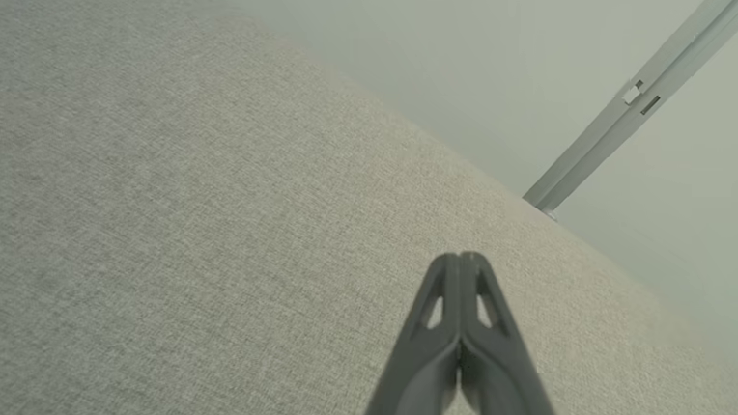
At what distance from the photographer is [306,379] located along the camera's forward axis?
209 mm

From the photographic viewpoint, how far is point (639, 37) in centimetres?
64.3

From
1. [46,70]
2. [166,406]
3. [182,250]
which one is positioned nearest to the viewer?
[166,406]

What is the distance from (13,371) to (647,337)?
42.9cm

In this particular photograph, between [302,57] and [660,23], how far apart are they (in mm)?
522

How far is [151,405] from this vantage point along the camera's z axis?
0.178 metres

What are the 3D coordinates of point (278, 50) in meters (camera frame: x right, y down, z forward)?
(-0.075, -0.135, 0.432)

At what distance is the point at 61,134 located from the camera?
24.7 centimetres

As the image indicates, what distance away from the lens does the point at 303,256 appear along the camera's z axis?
25.8cm

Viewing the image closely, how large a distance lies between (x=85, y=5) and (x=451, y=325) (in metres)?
0.364

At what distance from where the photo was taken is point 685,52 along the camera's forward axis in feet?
2.087

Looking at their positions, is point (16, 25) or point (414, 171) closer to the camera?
point (16, 25)

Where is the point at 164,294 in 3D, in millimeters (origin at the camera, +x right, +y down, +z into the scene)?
(-84, 37, 209)

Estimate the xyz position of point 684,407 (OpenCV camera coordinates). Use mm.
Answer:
(249, 159, 326)

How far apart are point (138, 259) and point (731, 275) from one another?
3.193 feet

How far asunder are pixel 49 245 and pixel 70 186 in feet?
0.112

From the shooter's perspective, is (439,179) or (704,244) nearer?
(439,179)

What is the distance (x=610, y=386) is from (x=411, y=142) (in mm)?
256

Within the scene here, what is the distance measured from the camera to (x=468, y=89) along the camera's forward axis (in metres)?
0.746

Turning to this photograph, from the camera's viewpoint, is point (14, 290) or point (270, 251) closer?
point (14, 290)

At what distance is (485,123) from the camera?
764mm

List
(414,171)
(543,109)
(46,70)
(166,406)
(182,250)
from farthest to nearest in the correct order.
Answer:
(543,109), (414,171), (46,70), (182,250), (166,406)

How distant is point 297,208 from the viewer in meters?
0.283
